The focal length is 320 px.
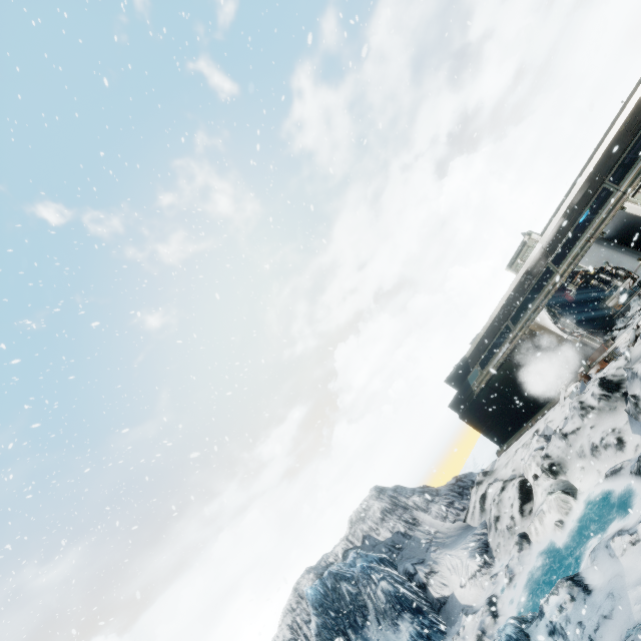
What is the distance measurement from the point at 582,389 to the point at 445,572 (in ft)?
33.9

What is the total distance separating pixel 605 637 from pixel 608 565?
66.5 inches

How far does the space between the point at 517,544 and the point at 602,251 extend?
11.4 metres

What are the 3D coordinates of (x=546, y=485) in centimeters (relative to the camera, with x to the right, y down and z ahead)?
(835, 609, 1184)

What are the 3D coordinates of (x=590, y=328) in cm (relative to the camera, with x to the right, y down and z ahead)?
(1619, 45, 1922)

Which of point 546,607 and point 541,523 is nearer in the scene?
point 546,607

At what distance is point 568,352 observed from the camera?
49.0ft

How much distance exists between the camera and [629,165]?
15.8 meters

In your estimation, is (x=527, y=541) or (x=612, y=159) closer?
(x=527, y=541)

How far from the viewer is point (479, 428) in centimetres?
2002

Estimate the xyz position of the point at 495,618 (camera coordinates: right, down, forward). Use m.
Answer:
(5.59, 9.54, 10.26)

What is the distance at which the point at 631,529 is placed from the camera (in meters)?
7.53

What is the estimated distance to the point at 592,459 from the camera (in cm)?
1061

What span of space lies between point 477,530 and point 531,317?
34.4 feet

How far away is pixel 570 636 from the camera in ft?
23.0

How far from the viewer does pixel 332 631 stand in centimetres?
1529

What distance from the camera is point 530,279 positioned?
16578mm

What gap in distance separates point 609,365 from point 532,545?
728cm

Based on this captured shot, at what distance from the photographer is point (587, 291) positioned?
2025 cm

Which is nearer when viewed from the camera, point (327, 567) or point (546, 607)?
point (546, 607)

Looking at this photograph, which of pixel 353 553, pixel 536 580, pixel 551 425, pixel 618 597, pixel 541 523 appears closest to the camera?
pixel 618 597

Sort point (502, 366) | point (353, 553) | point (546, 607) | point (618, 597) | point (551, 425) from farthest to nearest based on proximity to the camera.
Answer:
point (353, 553)
point (502, 366)
point (551, 425)
point (546, 607)
point (618, 597)

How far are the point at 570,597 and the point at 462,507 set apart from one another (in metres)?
11.6
